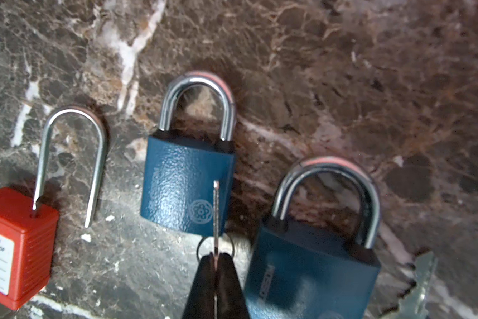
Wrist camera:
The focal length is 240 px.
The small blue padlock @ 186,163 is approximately 36 mm in width.
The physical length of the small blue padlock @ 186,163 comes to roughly 62 mm.
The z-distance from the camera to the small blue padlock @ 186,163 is 96 mm.
